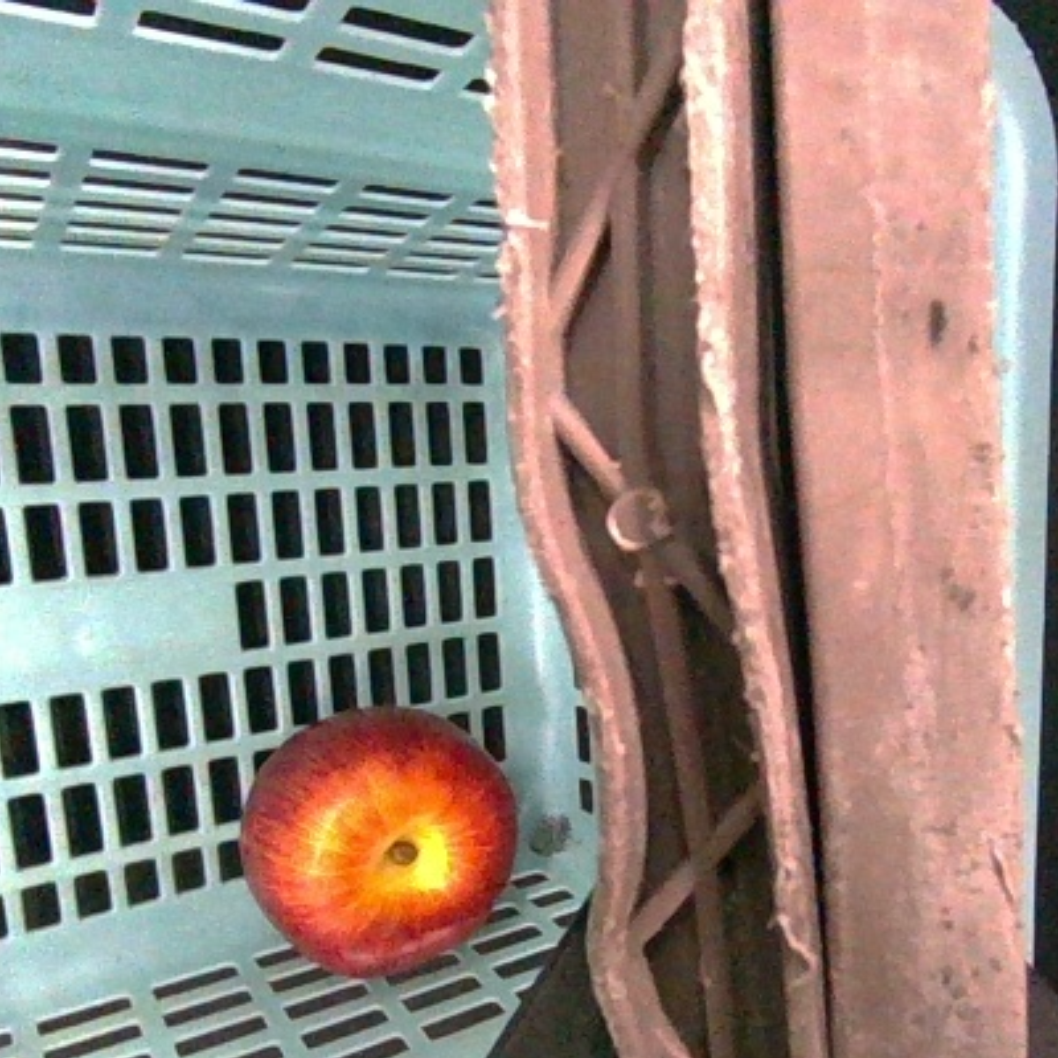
**Question:** Jaw opening for the apple near column 379, row 842 in meters? Roughly is fine.
**Answer:** 0.08

**Question:** camera to the apple near column 379, row 842 distance pls
I need it in meters. Roughly is fine.
**Answer:** 0.31

